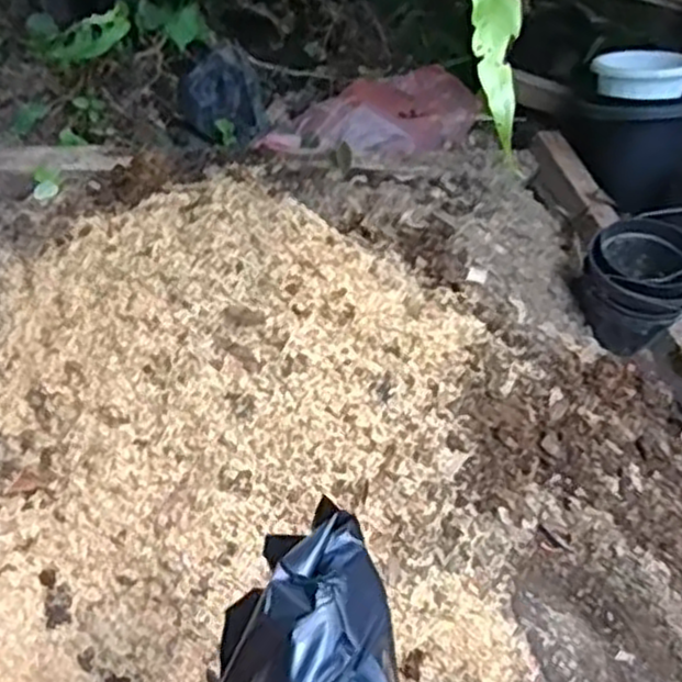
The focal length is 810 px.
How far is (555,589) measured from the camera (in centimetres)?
88.0

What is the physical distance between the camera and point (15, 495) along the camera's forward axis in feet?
2.671

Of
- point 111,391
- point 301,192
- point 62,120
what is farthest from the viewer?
point 62,120

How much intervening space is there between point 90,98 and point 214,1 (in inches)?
13.96

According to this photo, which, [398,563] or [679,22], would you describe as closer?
[398,563]

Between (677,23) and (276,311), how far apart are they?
3.605ft

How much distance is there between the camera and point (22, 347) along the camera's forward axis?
0.894 meters

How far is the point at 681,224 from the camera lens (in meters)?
1.092

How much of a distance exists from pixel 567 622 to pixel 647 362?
17.46 inches

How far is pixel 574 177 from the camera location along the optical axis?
4.300 ft

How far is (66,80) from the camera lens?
4.421ft

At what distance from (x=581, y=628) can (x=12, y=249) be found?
0.792 meters

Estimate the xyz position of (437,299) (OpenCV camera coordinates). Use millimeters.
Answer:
(119, -51, 1000)

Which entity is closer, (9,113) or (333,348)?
(333,348)

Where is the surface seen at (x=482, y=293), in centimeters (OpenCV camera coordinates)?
(18.1, -6.0, 104.2)

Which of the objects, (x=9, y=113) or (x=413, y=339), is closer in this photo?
(x=413, y=339)

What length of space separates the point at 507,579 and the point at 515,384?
0.256 meters

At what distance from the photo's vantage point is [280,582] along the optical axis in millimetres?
402

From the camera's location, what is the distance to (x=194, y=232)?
835 millimetres

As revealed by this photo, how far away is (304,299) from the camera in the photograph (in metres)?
0.871

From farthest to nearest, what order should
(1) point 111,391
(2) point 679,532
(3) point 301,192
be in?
1. (3) point 301,192
2. (2) point 679,532
3. (1) point 111,391

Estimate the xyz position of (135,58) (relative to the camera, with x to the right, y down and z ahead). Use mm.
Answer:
(-334, -458, 1321)

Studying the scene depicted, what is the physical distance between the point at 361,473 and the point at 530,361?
0.326m
